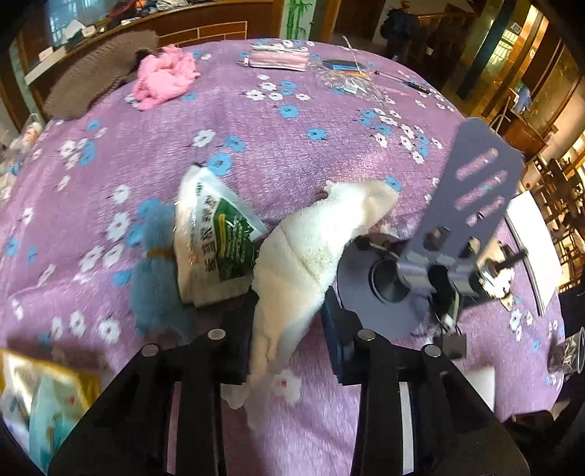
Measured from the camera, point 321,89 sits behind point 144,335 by 14.7 cm.
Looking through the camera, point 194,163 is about 17.0 cm away.
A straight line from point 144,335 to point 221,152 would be 15.5 cm long.
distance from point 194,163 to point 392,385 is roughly 19.5 cm
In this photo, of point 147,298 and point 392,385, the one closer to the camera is point 392,385.
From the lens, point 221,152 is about 17.8 cm away.
